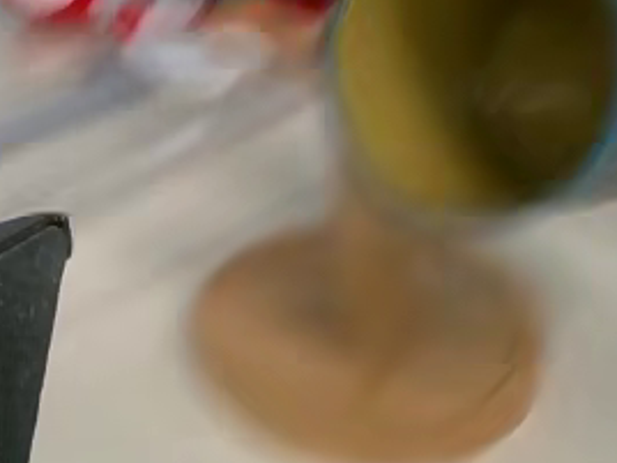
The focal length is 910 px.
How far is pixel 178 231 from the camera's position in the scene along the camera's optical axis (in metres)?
0.367

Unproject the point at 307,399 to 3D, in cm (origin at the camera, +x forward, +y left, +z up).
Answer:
(29.0, 0.0, -5.3)

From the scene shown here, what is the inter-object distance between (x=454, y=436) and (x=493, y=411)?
0.050ft

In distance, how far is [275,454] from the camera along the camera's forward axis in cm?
27.7

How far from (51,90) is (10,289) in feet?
1.286

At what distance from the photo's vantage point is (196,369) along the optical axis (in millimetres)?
306

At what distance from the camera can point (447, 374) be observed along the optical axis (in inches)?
11.58

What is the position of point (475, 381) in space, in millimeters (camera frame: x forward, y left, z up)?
(292, -53, -47)

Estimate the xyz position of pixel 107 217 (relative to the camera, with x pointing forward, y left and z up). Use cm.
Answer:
(37.1, 8.2, 0.6)

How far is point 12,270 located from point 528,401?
23.5cm

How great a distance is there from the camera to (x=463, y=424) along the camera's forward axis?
0.281 meters

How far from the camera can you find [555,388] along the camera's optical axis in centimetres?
30.4

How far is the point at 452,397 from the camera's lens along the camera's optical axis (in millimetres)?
286

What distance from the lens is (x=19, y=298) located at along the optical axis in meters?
0.087

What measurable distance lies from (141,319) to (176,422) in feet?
0.169

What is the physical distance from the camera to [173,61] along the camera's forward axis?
1.581ft
